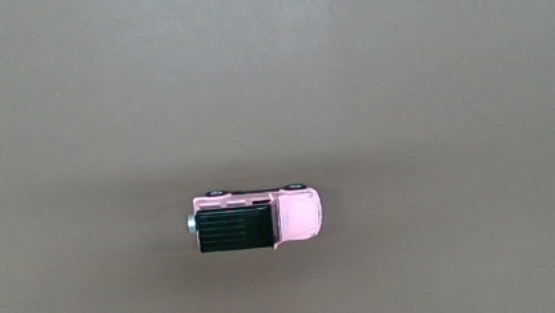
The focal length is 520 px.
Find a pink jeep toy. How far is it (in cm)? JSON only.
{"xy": [230, 220], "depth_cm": 45.6}
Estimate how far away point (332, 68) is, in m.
0.498
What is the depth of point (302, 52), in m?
0.495
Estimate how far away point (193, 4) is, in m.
0.487
